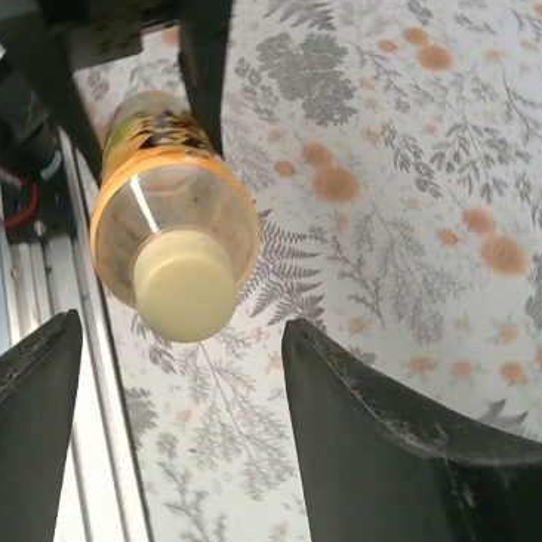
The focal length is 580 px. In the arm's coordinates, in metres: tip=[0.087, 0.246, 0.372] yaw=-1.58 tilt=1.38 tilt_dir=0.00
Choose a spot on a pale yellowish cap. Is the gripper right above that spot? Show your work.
Pale yellowish cap: at (185, 283)
Spot straight below the gripper: (208, 498)
Error right in the picture ≈ 0.000 m
Error up in the picture ≈ 0.017 m
Picture right, in the arm's axes = (cos(yaw), sin(yaw)) = (cos(-1.58), sin(-1.58)) = (-0.009, -1.000)
Picture up, in the arm's axes = (-sin(yaw), cos(yaw)) = (1.000, -0.009)
Move = error right · picture right + error up · picture up = 0.000 · (-0.009, -1.000) + 0.017 · (1.000, -0.009) = (0.017, 0.000) m
Goal = tip + move = (0.087, 0.246) + (0.017, 0.000) = (0.104, 0.246) m
Distance to move = √(0.017² + 0.000²) = 0.017 m
Lined up (within 0.02 m)? 0.017 < 0.02, so yes
